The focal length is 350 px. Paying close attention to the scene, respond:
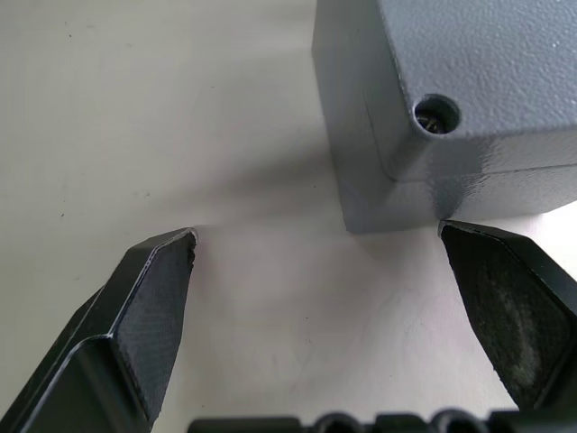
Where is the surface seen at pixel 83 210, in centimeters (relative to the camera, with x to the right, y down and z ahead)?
(-6.6, -0.2, 11.4)

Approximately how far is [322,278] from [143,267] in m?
0.05

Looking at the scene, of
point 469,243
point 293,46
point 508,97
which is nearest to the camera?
point 508,97

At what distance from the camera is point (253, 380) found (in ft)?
0.32

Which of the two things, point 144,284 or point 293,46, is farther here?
point 293,46

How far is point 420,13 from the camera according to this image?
0.07 m

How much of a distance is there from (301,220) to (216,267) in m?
0.03

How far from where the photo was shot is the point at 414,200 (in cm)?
8.7

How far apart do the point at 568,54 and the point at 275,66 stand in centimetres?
9.1

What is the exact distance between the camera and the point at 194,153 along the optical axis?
11.9cm

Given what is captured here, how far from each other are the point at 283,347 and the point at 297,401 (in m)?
0.01

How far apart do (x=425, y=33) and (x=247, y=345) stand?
87 mm

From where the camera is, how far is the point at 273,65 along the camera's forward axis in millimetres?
131

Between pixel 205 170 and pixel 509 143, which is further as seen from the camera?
pixel 205 170

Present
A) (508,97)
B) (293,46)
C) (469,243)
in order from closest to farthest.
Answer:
1. (508,97)
2. (469,243)
3. (293,46)

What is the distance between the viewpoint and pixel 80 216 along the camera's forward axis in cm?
11.3

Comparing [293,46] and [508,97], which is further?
[293,46]

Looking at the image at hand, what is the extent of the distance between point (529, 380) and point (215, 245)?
8.3 centimetres

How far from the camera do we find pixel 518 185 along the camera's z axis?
0.09 meters

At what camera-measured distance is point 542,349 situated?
64 millimetres

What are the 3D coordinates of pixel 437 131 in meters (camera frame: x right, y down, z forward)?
(0.027, -0.015, 0.062)

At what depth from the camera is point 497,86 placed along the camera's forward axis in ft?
0.21

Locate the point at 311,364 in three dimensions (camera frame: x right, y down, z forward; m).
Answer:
(0.007, 0.042, 0.098)
